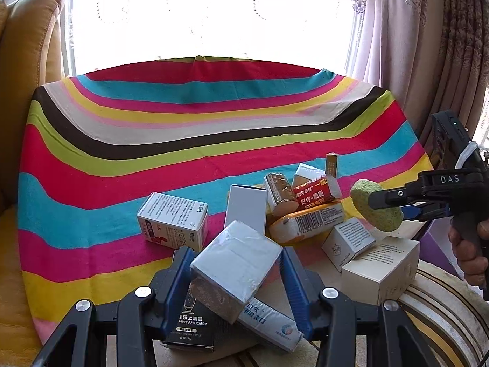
The camera's distance to the white tube-shaped packet seen at (x=269, y=323) comes out to 6 in.
Depth-wise, of the grey wrapped block seen at (x=236, y=267) and the upright white box seen at (x=246, y=207), the nearer is the grey wrapped block.
